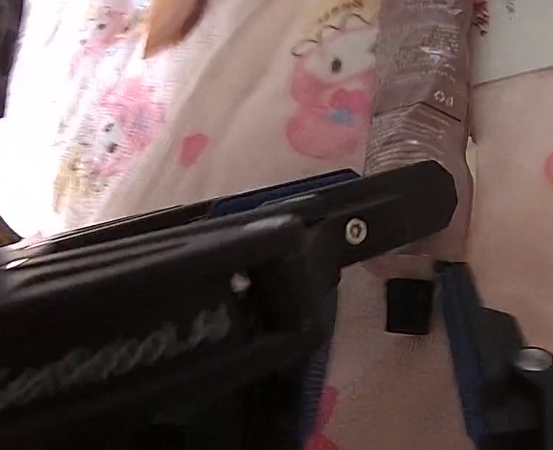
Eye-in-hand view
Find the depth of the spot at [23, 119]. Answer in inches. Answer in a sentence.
It's 12.2 in away.

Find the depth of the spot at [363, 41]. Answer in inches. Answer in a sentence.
It's 6.4 in away.

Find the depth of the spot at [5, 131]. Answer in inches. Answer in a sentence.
It's 12.9 in away.

